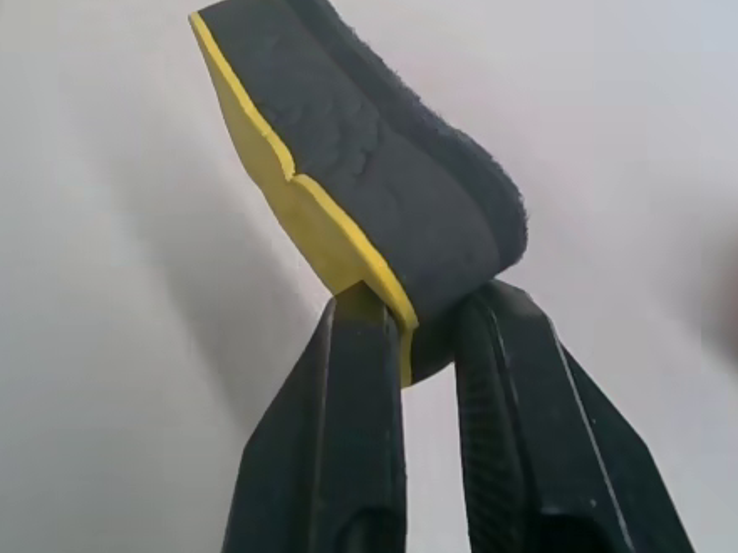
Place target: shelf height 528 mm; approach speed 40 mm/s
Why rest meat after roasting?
Resting helps the meat keep more of its juices when it's cut.
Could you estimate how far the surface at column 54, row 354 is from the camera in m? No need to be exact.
0.18 m.
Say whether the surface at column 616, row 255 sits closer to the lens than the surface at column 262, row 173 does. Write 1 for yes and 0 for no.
0
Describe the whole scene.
Two dark gripper fingers reach up from the bottom of the view and pinch a yellow and dark grey piece that looks like a sponge. Behind it is a plain, pale surface with soft shadows. A blurry, dark reddish patch shows at the right edge.
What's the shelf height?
The shelf height is 528 mm.
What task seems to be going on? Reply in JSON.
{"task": "gripping a yellow and dark grey sponge-like object"}
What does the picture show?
A dark two-fingered gripper is holding a yellow and dark grey, sponge-like piece over a pale surface.
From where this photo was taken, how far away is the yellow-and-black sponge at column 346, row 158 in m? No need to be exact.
0.10 m.
